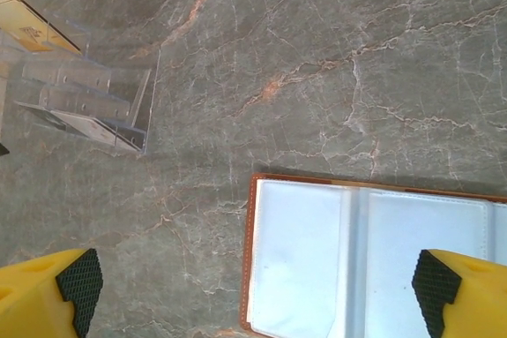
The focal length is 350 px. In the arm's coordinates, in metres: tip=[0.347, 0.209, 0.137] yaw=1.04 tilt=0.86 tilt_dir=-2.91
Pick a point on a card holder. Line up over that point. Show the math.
Card holder: at (358, 254)
Where the gripper would land: (388, 224)
Offset right in the image ≈ -0.016 m
Offset up in the image ≈ -0.018 m
Image right, in the arm's axes = (cos(yaw), sin(yaw)) = (cos(1.04), sin(1.04)) = (0.506, 0.862)
Image up, in the arm's axes = (-sin(yaw), cos(yaw)) = (-0.862, 0.506)
Move = offset right × image right + offset up × image up = -0.016 × (0.506, 0.862) + (-0.018) × (-0.862, 0.506) = (0.007, -0.023) m
Goal = tip + move = (0.347, 0.209) + (0.007, -0.023) = (0.354, 0.186) m
Distance to move = √(0.007² + (-0.023)²) = 0.024 m
Lined up already (within 0.02 m)? 0.024 ≥ 0.02, so no
